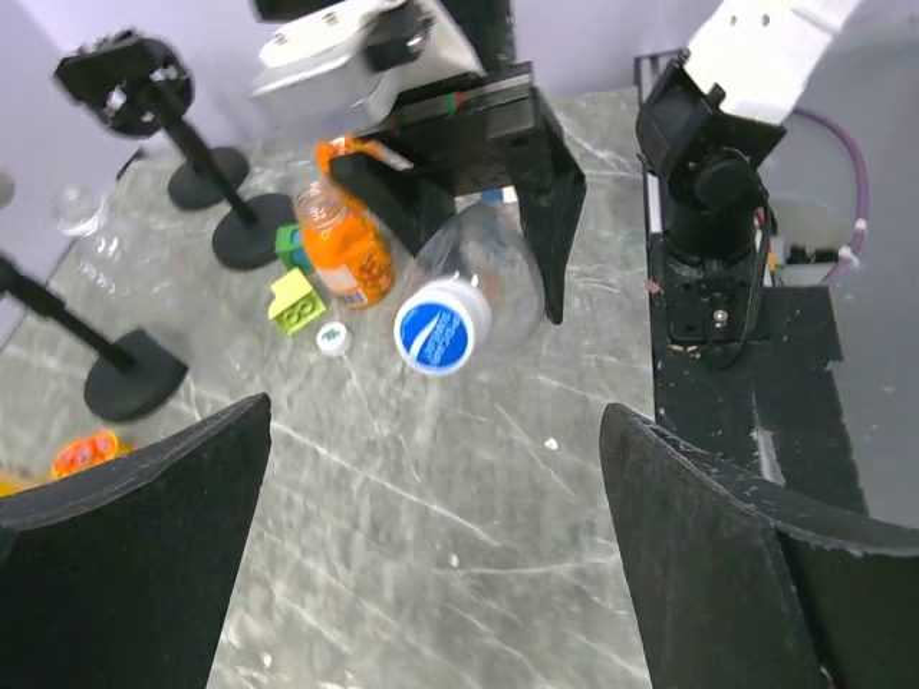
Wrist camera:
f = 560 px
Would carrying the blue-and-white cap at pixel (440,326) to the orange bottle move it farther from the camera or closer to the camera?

Farther

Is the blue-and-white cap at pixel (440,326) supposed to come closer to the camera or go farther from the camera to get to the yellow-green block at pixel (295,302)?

Farther

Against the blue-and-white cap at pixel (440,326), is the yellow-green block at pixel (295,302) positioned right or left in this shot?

Left

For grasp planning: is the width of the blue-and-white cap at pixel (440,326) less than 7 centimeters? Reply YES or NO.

YES

